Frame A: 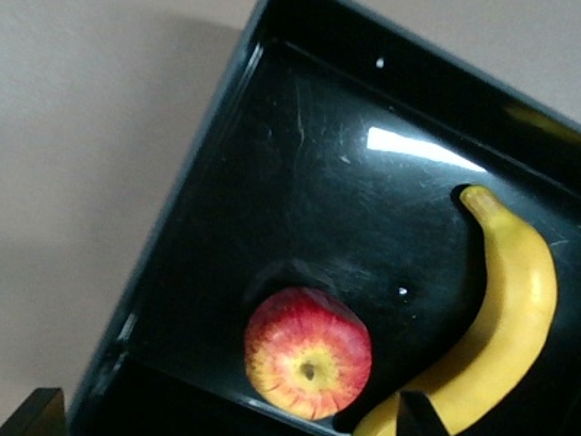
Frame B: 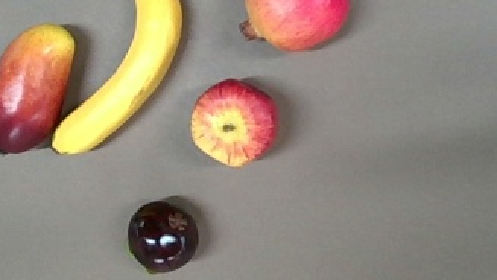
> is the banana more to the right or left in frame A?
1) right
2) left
1)
